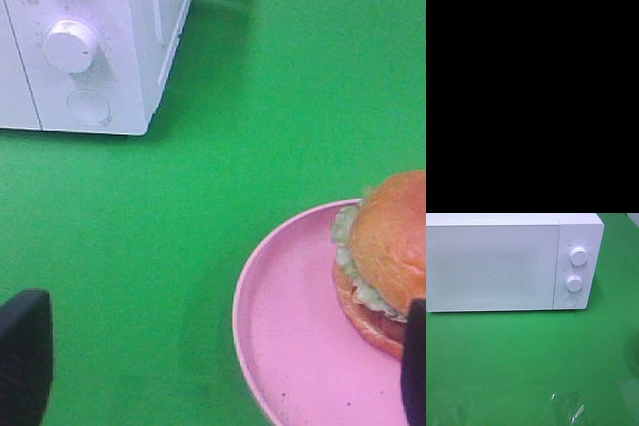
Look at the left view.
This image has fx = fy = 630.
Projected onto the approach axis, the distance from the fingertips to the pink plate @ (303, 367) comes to 21.7 centimetres.
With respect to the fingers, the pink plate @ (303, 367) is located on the right.
